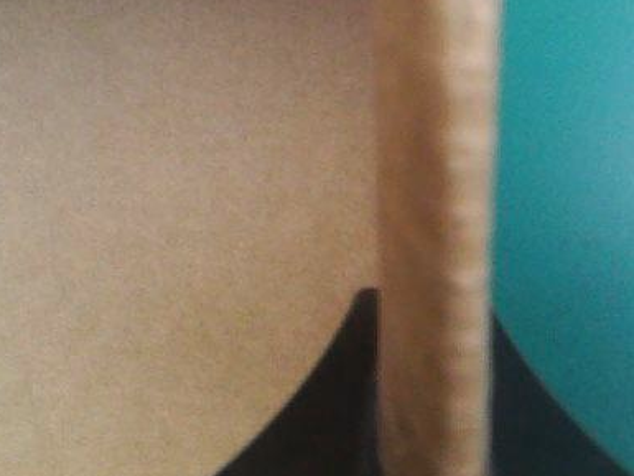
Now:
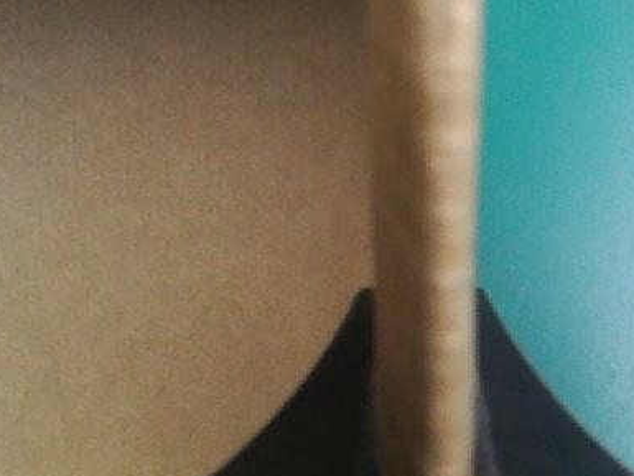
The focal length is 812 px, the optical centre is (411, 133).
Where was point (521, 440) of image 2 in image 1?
on the gripper
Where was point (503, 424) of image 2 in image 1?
on the gripper
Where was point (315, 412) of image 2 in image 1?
on the gripper
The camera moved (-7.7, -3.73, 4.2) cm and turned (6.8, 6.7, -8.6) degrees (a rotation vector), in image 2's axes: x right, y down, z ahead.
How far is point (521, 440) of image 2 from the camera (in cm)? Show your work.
In image 1: it moves with the camera, so can't triangulate
Depth by eye ≈ 7.9 cm
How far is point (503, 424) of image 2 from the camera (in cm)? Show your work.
In image 1: it moves with the camera, so can't triangulate
Depth by eye ≈ 8.3 cm
